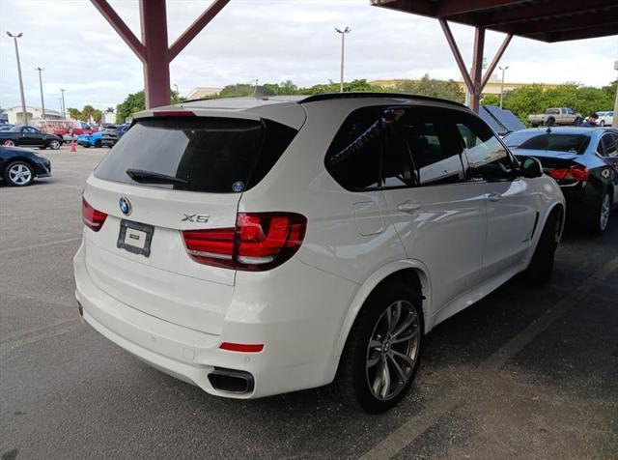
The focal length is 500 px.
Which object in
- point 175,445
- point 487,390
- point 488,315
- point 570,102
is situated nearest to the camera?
point 175,445

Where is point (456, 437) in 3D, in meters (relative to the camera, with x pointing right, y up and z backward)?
(0.77, -1.08, -2.61)

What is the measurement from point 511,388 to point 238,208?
2128mm

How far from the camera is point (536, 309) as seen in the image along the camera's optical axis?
4.41 meters

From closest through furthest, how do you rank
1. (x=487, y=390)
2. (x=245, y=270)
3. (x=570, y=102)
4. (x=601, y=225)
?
(x=245, y=270) < (x=487, y=390) < (x=601, y=225) < (x=570, y=102)

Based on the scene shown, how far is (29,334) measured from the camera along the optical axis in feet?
12.5

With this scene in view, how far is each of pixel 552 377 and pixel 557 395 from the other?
239 mm

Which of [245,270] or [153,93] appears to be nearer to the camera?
[245,270]

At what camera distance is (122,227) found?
8.55 ft

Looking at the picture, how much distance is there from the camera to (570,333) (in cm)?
391

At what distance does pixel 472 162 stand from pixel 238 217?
2089mm

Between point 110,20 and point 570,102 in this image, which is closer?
point 110,20

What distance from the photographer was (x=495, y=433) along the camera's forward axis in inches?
104

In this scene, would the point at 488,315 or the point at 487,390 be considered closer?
the point at 487,390

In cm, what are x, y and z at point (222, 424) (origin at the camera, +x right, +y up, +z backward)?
(-47, -106, -272)

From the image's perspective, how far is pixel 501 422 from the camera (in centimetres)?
274

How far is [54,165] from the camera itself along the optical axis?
18.2 m

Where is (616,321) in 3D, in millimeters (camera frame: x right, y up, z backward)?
(2571, -763, -4168)

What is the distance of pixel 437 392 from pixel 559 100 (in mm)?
55362

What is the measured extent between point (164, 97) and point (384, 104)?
621cm

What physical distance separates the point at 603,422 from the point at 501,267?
147cm

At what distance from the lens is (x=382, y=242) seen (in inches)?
101

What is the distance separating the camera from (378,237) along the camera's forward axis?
2549 mm
